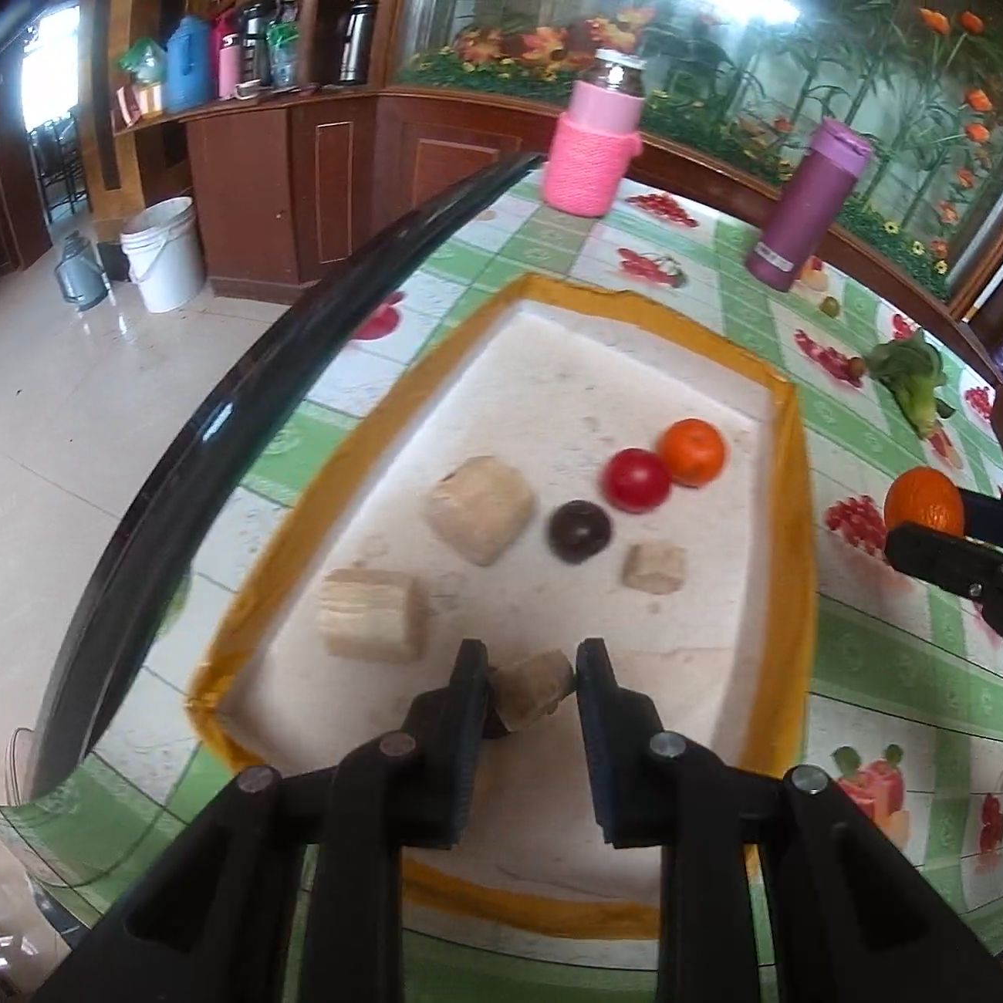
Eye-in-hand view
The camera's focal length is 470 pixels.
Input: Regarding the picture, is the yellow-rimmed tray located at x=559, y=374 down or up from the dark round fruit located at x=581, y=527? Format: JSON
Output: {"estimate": "up"}
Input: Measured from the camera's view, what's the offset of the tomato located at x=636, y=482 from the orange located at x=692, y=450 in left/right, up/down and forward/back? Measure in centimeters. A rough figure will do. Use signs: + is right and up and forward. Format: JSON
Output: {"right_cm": -3, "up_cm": -2, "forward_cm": -1}
